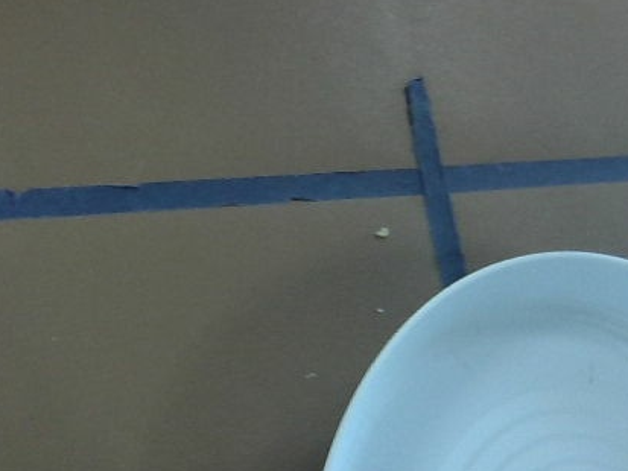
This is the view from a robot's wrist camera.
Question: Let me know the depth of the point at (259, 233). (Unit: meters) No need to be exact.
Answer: ~0.23 metres

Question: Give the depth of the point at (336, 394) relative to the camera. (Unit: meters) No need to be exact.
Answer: ~0.21 metres

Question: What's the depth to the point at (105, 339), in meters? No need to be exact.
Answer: ~0.20 metres

